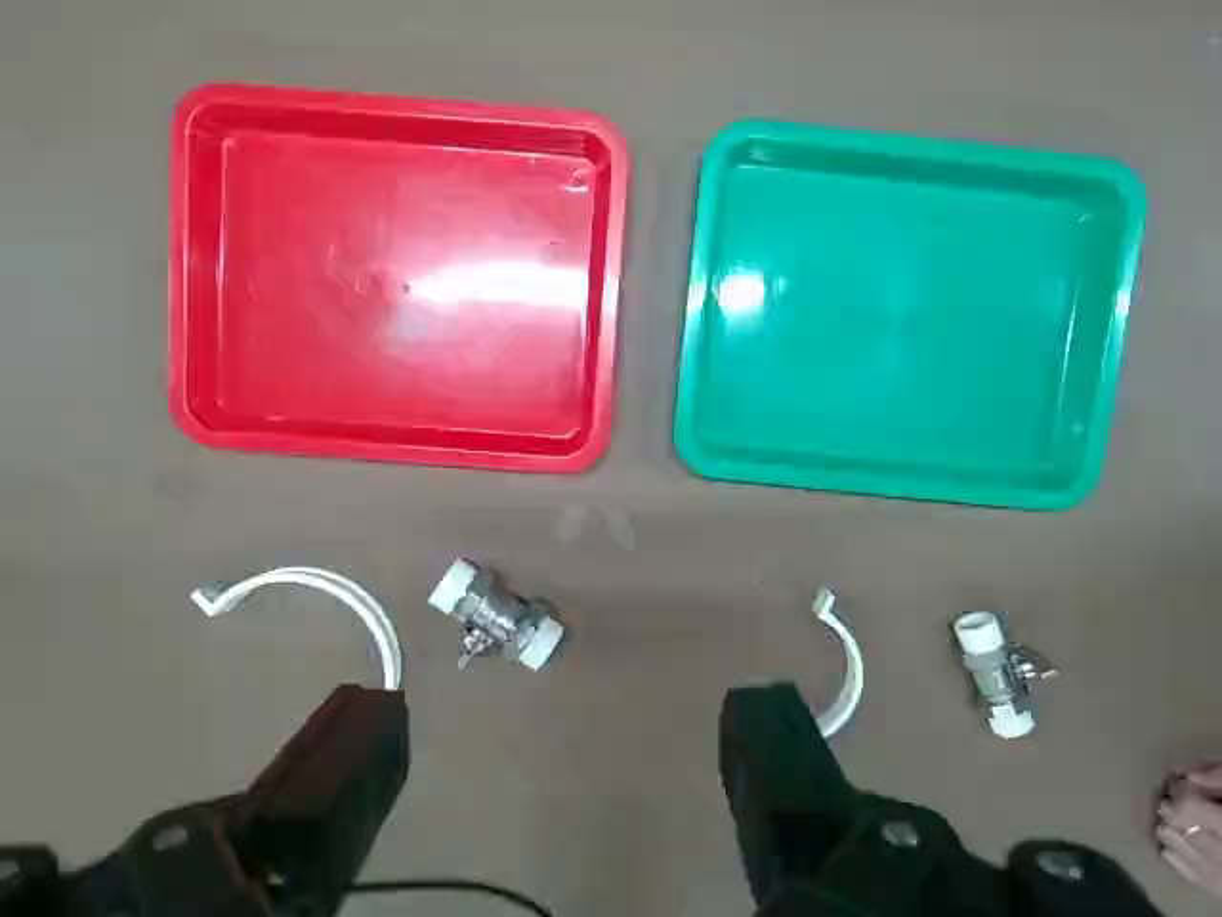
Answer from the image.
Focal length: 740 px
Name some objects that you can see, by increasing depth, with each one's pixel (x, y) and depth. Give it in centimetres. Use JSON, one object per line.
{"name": "red plastic tray", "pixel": [356, 276], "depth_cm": 56.8}
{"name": "metal valve", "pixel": [493, 618], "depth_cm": 57.1}
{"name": "metal valve", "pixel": [1003, 671], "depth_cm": 57.2}
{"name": "green plastic tray", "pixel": [869, 312], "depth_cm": 57.6}
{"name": "white curved hose", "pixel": [350, 593], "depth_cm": 59.3}
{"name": "white curved hose", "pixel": [831, 721], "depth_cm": 59.8}

